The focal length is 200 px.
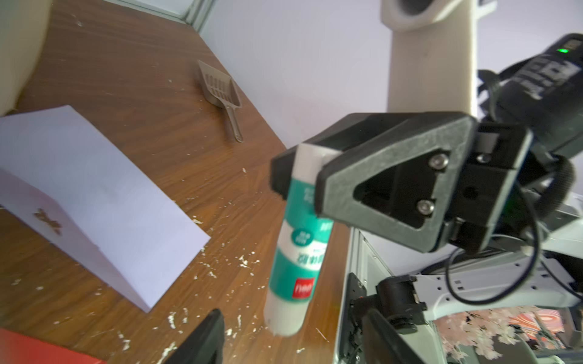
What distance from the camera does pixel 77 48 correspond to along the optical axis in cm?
28.2

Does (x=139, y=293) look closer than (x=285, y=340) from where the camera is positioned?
Yes

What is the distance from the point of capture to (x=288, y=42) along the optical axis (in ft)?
1.686

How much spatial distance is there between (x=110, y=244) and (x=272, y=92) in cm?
49.8

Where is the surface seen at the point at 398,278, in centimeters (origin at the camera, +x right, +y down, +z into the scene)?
(20.4, 14.5, 39.4)

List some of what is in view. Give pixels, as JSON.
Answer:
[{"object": "glue stick", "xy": [300, 240]}]

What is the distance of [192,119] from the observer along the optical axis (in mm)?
374

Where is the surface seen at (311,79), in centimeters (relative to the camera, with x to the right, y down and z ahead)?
(5.0, -28.8, 53.3)

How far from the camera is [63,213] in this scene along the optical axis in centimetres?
19.5

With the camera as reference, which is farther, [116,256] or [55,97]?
[55,97]

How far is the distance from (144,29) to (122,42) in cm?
7.9

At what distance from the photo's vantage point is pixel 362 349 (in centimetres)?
40.4

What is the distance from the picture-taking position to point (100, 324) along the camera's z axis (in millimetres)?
181

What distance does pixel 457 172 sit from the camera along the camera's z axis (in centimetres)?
9.5

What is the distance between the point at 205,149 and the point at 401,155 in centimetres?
35.0

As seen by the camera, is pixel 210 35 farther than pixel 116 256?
Yes

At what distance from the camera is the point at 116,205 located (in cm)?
23.0

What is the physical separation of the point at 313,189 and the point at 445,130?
0.201ft
